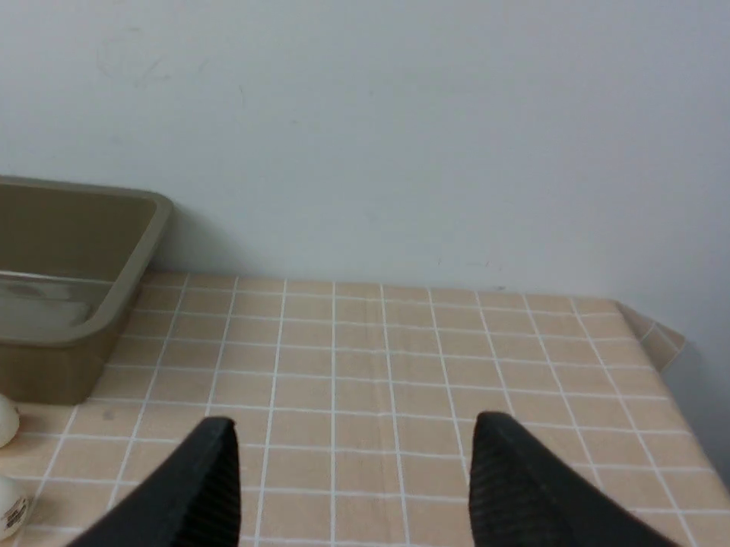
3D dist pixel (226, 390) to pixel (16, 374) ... 154 mm
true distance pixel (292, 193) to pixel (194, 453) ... 566 mm
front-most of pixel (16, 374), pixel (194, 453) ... pixel (194, 453)
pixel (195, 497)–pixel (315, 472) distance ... 417 mm
